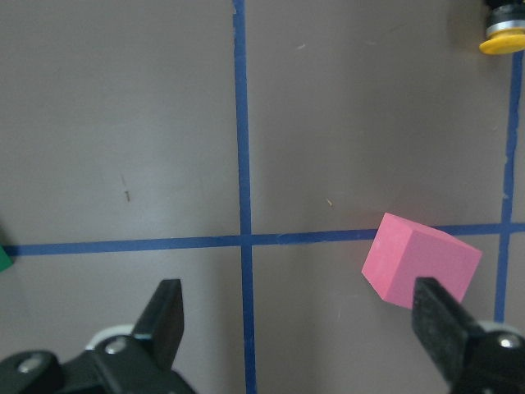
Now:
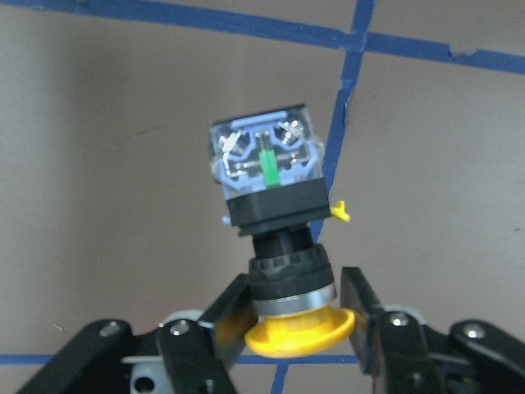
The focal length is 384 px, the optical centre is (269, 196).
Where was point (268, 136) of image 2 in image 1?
out of view
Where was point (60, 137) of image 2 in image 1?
[340, 41]
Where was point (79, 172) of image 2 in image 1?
[350, 65]
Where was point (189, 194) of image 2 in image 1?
[422, 74]
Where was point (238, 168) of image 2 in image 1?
out of view
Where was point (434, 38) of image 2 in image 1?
out of view
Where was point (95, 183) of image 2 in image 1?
[361, 72]
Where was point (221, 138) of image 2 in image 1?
out of view
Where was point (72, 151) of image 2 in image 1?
[347, 50]
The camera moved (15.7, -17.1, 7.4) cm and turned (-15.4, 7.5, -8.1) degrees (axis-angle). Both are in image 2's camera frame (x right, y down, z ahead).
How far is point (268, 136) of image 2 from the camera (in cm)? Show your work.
Same point in image 1: out of view, so can't triangulate
Estimated depth ≈ 12.2 cm
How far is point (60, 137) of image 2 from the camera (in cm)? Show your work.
Same point in image 1: (340, 41)
Lens distortion: small
Without the rotation = (340, 41) rotated by (15.4, -7.5, 8.1) degrees = (328, -81)
Disparity in x = 328 - 60 = 268 px
Pixels from centre = 328 - 269 = 59 px
Depth = (focal length * move right - pixels from centre * move ahead) / disparity = (384 * 15.7 - 59 * 7.4) / 268 = (6028.8 - 436.6) / 268 = 5592.2 / 268 = 20.9 cm
